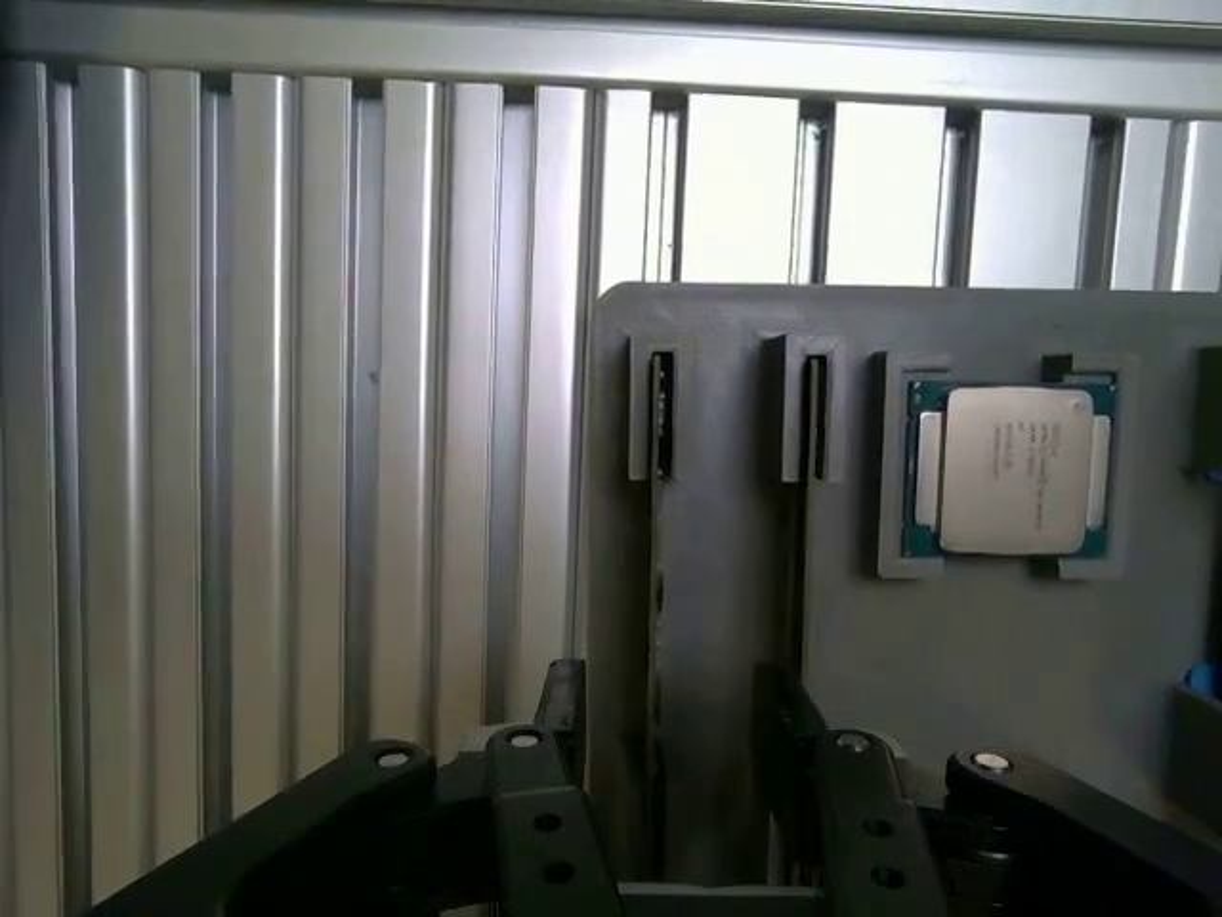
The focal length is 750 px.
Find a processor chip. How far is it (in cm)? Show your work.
Pixel: (1016, 444)
Opposite edges: (1011, 555), (1021, 389)
Apparent size = sqrt((1021 - 1011)**2 + (555 - 389)**2) = 166 px
True size ~ 4.2 cm
Depth = focal length * true size / apparent size = 750 * 4.2 / 166 = 19.0 cm
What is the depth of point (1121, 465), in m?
0.19
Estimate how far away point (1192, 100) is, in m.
0.20
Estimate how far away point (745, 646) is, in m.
0.20
